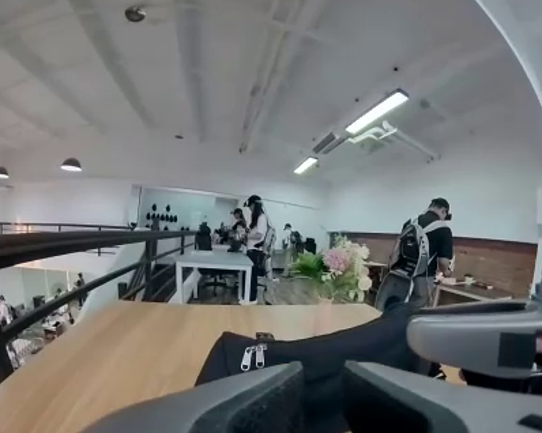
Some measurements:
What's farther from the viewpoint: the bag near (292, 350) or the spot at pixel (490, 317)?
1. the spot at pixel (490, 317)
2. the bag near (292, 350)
2
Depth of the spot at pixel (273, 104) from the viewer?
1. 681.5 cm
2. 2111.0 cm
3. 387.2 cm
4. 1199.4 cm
3
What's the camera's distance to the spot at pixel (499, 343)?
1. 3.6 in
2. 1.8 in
2
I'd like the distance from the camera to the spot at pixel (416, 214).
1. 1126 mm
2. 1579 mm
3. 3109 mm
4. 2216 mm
3
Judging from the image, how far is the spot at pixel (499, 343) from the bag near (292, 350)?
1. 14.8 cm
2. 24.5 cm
2
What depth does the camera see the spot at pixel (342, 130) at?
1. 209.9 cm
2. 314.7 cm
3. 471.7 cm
2
